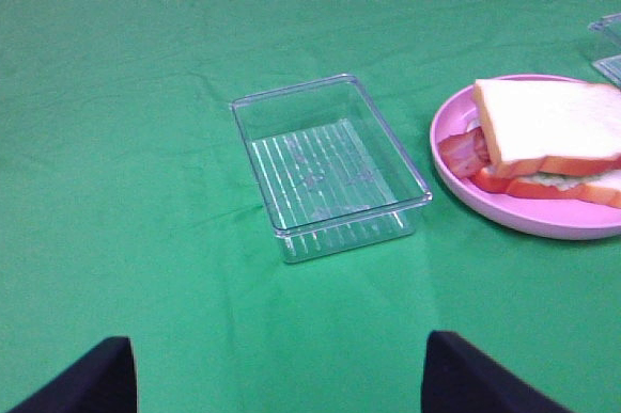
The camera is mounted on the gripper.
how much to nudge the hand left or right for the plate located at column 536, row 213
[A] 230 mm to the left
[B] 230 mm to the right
B

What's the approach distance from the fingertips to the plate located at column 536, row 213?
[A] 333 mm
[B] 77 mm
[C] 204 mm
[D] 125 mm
A

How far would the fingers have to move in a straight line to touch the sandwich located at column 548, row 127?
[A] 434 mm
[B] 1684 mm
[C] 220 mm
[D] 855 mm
A

